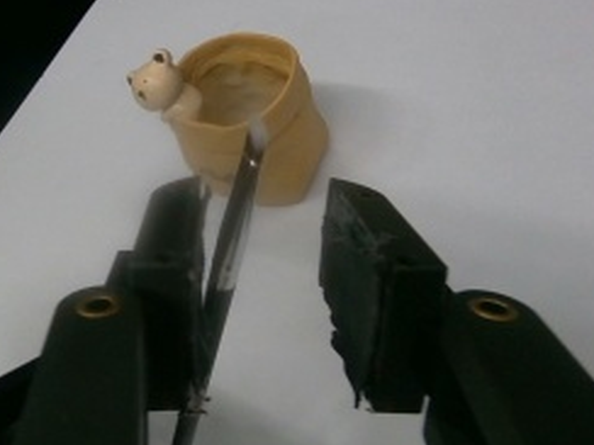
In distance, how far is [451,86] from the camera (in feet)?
1.05

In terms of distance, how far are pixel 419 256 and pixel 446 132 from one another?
0.24 metres

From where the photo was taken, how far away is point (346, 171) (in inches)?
12.27

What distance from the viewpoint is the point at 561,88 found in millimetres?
298

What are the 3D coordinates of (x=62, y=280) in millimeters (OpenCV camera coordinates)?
(-155, 39, 331)

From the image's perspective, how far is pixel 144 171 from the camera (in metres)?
0.36

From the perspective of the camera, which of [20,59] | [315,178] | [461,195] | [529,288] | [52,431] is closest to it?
[52,431]

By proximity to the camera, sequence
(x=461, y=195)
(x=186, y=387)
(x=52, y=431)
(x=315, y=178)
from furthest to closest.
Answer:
(x=315, y=178)
(x=461, y=195)
(x=186, y=387)
(x=52, y=431)

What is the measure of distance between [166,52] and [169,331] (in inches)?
7.99

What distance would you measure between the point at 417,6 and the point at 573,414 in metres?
0.34

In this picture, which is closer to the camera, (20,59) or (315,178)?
(315,178)

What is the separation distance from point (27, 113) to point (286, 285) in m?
0.31

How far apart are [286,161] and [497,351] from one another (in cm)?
21.5

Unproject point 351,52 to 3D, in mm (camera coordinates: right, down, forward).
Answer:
(35, -113, 357)

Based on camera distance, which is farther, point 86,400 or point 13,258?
point 13,258

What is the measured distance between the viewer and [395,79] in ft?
1.09

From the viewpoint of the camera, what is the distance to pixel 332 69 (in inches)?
13.92

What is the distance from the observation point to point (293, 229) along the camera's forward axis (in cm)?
30.2

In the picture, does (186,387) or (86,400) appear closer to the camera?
(86,400)

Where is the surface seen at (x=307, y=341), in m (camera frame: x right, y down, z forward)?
(0.004, 0.059, 0.268)

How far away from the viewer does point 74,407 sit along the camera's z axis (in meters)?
0.05

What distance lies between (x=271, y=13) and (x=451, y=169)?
19.9 centimetres

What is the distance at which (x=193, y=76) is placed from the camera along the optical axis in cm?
29.2
